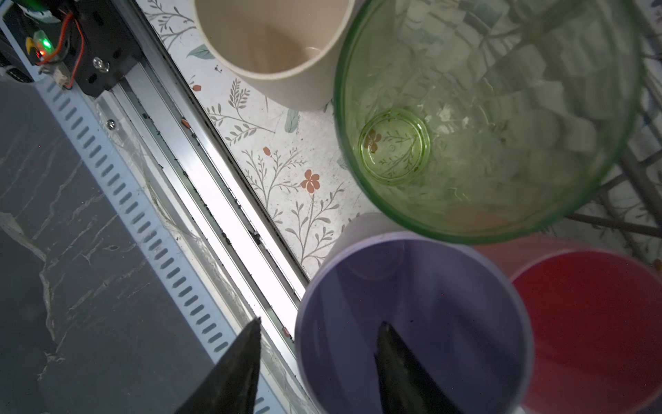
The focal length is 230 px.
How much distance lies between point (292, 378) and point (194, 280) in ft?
0.450

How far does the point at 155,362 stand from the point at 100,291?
0.094 meters

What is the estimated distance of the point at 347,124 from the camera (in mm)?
76

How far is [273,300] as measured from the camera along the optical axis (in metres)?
0.232

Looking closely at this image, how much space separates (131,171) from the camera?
0.237m

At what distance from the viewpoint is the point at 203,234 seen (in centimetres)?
23.6

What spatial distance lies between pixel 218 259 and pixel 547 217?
244 millimetres

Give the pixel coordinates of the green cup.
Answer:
[483, 125]

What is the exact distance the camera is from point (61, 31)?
0.221 m

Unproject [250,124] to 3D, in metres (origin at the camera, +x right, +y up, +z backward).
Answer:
(-0.066, 0.069, -0.218)

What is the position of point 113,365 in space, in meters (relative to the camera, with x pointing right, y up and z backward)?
(-0.233, -0.170, -0.261)

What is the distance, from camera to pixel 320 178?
21.4cm

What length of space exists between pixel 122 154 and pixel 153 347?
0.637 ft

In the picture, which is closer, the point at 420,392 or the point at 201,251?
the point at 420,392

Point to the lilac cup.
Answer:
(447, 293)

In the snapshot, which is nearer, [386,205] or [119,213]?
[386,205]

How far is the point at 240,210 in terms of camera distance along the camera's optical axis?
9.16 inches

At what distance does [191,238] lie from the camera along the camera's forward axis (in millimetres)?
235

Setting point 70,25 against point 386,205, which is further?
point 70,25
